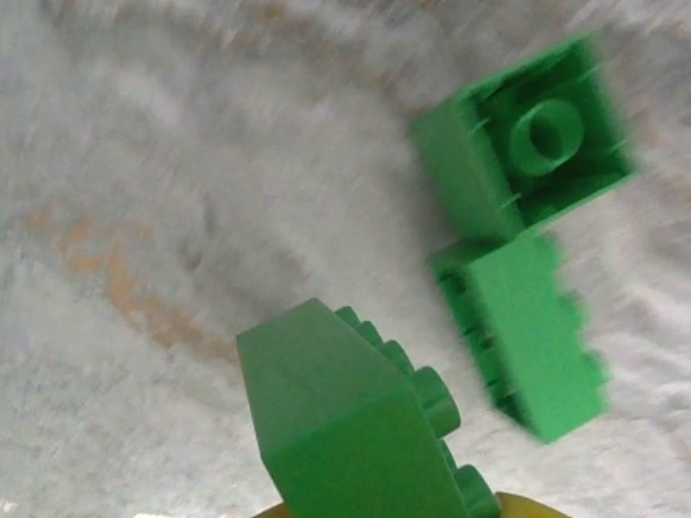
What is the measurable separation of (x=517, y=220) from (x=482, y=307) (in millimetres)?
21

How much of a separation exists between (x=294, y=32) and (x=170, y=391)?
0.309 ft

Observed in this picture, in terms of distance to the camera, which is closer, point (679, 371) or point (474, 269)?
point (474, 269)

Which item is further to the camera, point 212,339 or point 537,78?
point 212,339

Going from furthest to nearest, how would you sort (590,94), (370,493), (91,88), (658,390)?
(658,390), (91,88), (590,94), (370,493)

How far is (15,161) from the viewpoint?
15.0cm

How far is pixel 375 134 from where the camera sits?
0.163 metres

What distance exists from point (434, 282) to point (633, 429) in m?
0.078

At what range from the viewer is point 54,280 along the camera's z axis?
6.00 inches

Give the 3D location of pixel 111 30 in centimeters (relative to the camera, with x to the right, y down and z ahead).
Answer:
(-5.4, -5.3, 15.2)

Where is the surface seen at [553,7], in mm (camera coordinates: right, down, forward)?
(56, -68, 168)

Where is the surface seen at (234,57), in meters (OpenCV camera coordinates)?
(-0.027, -0.048, 0.157)

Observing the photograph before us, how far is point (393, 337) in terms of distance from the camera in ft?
0.542

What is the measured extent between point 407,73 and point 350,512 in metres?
0.120

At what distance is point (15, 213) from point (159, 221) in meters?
0.032

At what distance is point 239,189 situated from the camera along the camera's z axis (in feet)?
0.519

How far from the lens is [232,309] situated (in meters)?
0.159

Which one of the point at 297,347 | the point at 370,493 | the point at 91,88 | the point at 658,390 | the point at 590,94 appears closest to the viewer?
the point at 370,493

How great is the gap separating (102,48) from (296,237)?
0.204ft

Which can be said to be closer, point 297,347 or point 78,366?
point 297,347

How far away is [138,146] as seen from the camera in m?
0.154

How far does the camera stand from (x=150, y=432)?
0.157 m

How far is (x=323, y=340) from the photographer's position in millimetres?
102
